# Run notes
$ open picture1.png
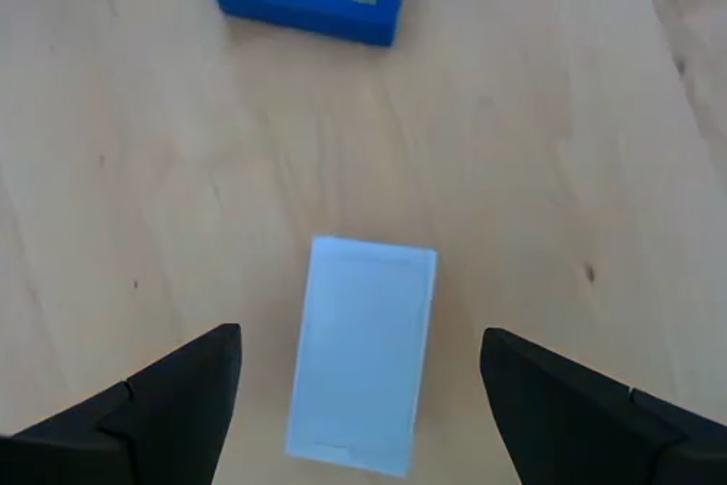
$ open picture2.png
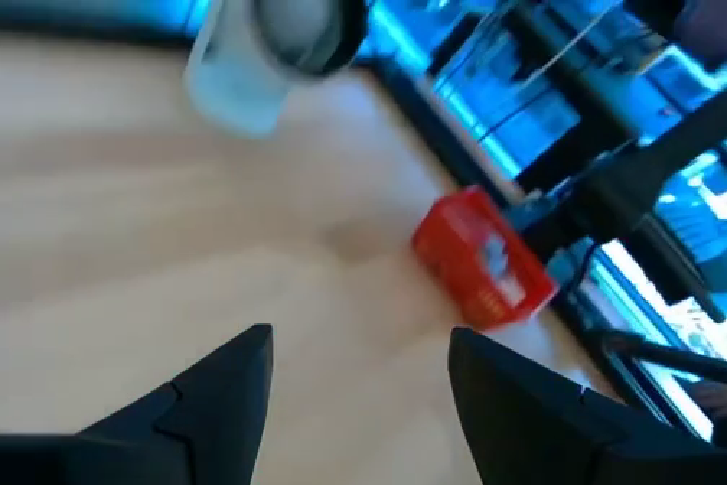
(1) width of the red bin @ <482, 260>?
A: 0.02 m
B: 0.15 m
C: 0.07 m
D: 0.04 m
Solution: B
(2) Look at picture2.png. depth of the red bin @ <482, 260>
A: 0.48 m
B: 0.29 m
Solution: A
